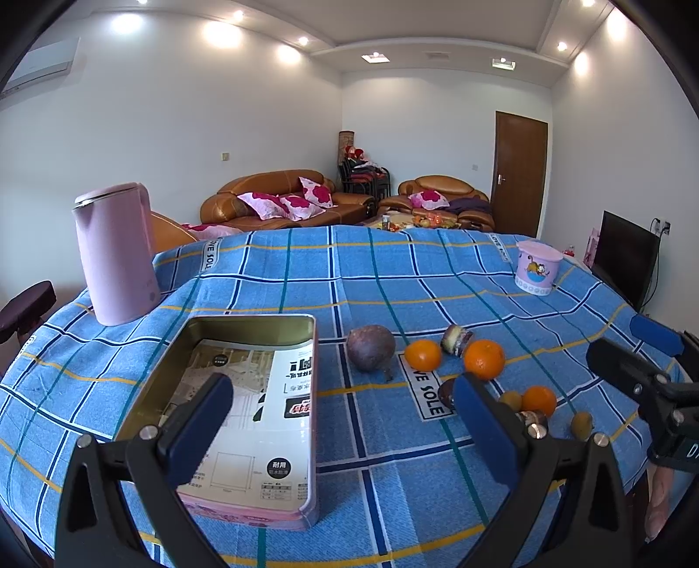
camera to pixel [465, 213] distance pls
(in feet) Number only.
10.0

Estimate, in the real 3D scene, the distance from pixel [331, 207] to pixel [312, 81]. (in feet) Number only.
7.1

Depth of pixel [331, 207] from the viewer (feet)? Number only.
10.1

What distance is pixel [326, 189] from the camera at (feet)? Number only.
10.5

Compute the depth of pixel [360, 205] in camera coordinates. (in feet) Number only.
10.7

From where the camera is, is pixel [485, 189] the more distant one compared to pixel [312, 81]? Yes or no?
Yes

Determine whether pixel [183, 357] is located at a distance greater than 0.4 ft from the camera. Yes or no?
Yes

